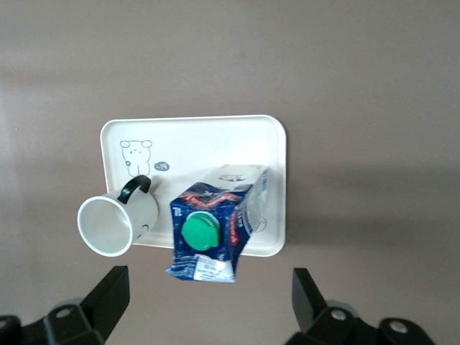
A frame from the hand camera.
how far to strafe and how far to raise or lower to aim at the green cap at (200,228)
(in inches)
Answer: 0.6 inches to the left, 0.2 inches up.
In this image, is the cup at (112,219) less than 24 inches from the tips of the fingers? True or false?
Answer: True.
How far in front of the end effector tip, along its axis, is the green cap at (200,228) in inches?
Answer: 3.0 inches.
